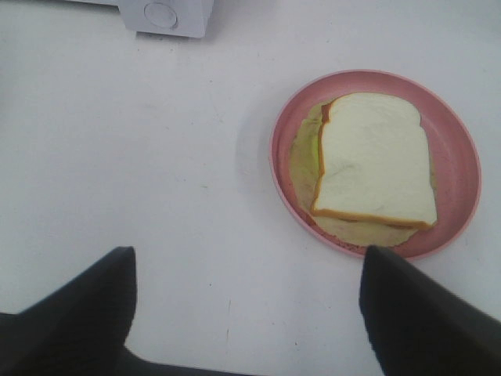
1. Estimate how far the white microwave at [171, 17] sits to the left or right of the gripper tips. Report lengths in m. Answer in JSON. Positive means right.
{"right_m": -0.080}
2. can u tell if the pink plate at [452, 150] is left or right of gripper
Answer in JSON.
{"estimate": "right"}
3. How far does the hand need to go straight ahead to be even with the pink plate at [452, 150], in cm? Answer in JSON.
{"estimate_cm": 29.4}
